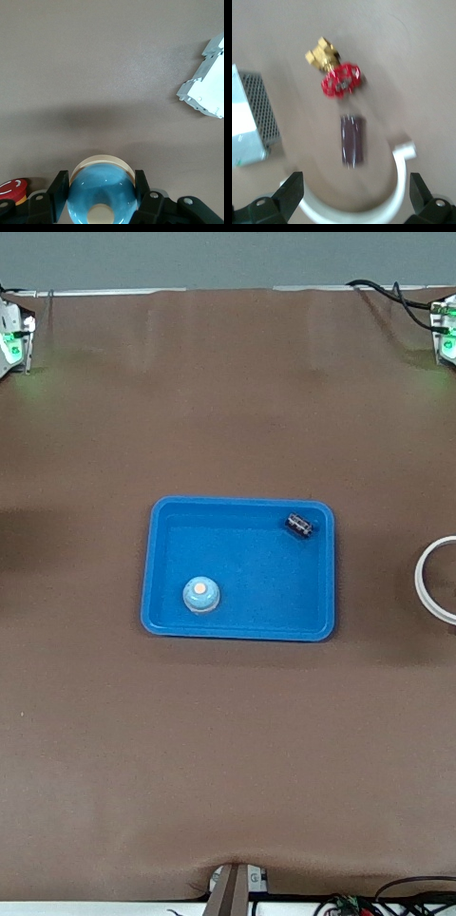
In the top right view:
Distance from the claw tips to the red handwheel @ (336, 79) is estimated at 11 centimetres.
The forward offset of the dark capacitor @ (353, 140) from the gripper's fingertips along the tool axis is 6 centimetres.
